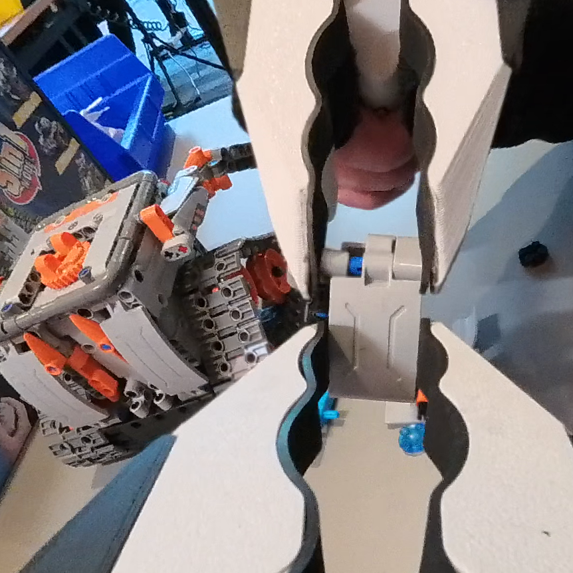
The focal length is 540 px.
Operator: Estimate how far from the lens the pale table near (519, 227) is. Answer in a sentence.
Robot: I'd say 31.3 cm.
Operator: camera-to-spot at (498, 2) minus camera-to-spot at (548, 496)? Tell me briefly.
Robot: About 8.6 cm further away.
Operator: depth of the spot at (207, 371)
Tell me briefly.
Robot: Close to 29.0 cm.
